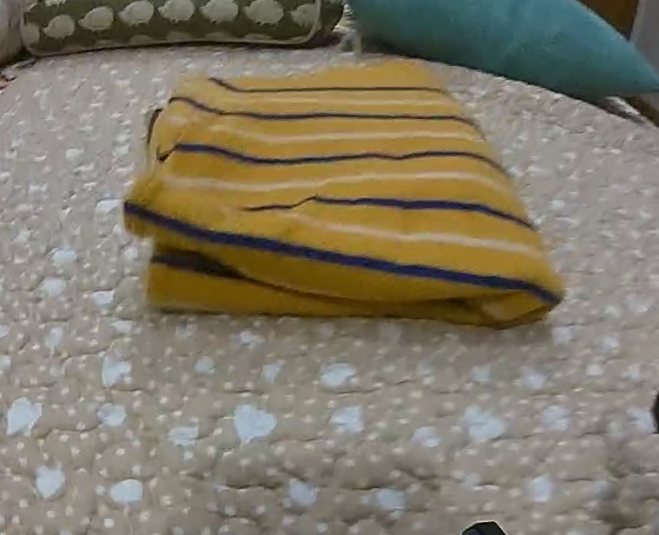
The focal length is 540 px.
From the lens, the teal cushion @ [487, 22] is about 588 millimetres away.
From the lens, the surface at [451, 113] is about 331 millimetres away.
From the lens, the surface at [572, 326] is about 276 millimetres away.
From the lens, the surface at [631, 284] is about 324 millimetres away.
From the lens, the surface at [260, 236] is about 228 millimetres away.
